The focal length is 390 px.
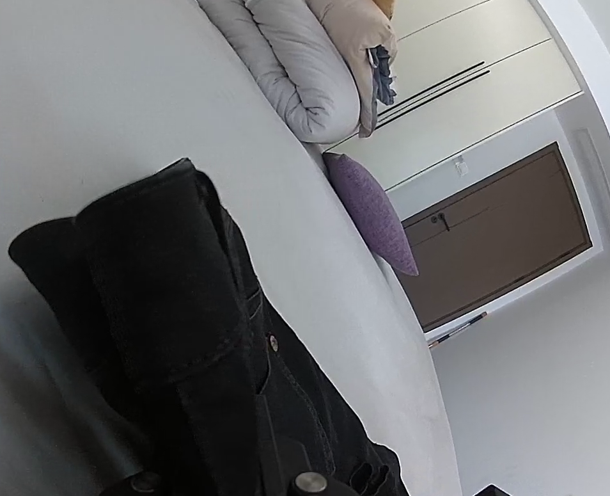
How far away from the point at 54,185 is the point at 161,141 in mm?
131

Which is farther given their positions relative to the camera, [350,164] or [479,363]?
[479,363]

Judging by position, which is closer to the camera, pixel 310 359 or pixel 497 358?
pixel 310 359

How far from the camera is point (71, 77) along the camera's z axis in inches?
7.80

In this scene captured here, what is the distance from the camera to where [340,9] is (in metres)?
0.858

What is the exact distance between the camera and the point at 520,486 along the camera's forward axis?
4.378 ft

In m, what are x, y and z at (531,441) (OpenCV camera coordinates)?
(1.181, 0.876, 1.548)

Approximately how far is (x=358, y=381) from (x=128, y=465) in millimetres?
337

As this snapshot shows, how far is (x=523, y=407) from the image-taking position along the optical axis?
180.1cm

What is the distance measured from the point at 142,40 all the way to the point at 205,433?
1.371 ft

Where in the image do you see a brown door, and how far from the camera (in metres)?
(494, 239), 2.865 metres

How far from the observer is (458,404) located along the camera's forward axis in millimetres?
2176

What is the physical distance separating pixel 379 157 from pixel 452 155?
0.468 m

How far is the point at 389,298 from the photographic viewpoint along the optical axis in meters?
1.018

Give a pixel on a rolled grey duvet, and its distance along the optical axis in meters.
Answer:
(290,47), 0.899 meters

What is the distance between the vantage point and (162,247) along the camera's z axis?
2.49 inches

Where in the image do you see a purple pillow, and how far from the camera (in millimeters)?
[373,214], 1131 millimeters

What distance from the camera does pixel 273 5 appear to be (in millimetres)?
881

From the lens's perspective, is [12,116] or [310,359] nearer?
[12,116]

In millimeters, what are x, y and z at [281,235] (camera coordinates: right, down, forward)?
(-25, -13, 412)
